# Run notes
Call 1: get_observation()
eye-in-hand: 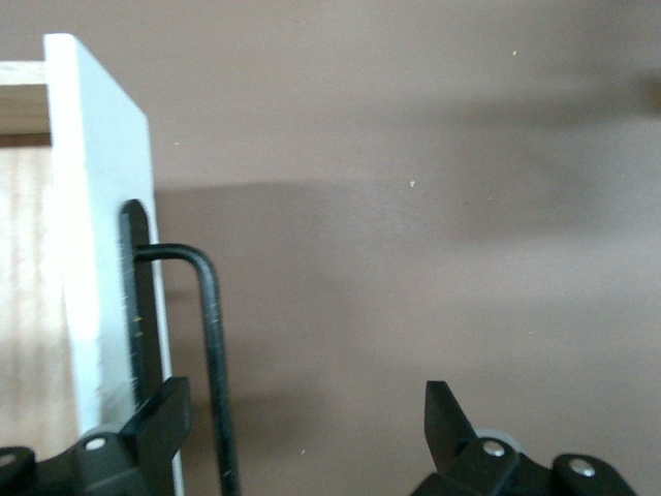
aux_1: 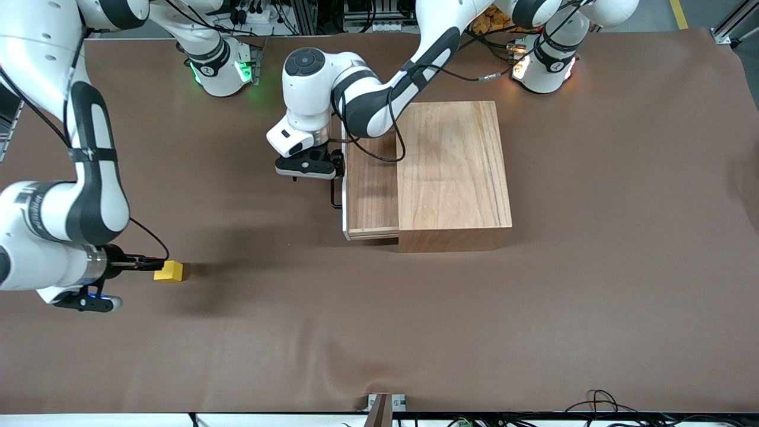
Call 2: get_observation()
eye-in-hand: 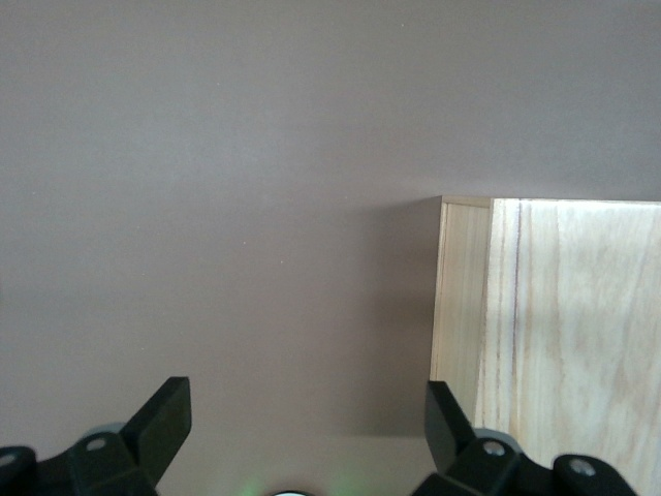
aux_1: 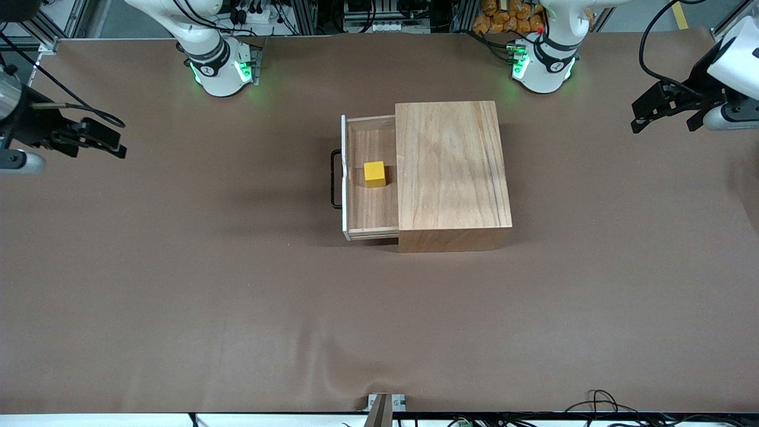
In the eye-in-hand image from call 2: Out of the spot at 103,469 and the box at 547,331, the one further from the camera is the box at 547,331.
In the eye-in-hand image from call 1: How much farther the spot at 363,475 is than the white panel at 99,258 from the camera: 0.184 metres.
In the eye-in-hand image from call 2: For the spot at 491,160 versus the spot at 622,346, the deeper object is the spot at 491,160.
